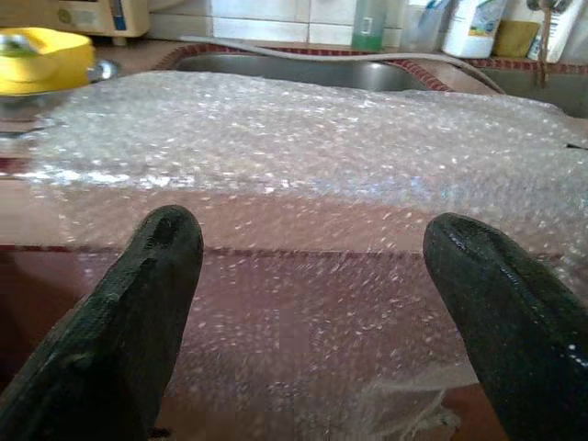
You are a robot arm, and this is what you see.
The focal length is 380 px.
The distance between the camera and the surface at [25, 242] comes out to 305 mm.
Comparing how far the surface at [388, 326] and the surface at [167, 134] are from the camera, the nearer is the surface at [167, 134].
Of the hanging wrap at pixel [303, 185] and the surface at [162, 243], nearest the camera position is the surface at [162, 243].
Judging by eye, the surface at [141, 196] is 268 mm from the camera.
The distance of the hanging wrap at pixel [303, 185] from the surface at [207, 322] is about 178 mm.
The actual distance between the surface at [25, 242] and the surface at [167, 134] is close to 151 mm.
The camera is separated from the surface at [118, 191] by 266 mm.
